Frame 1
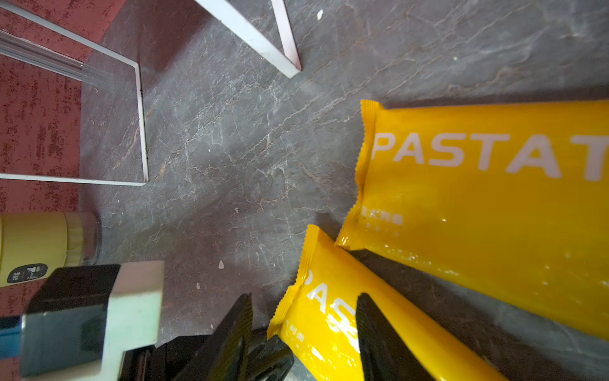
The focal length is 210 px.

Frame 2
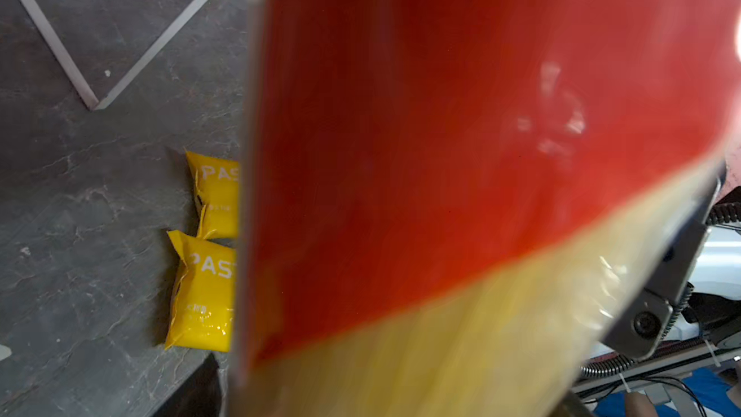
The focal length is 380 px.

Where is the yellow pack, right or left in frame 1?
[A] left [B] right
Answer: B
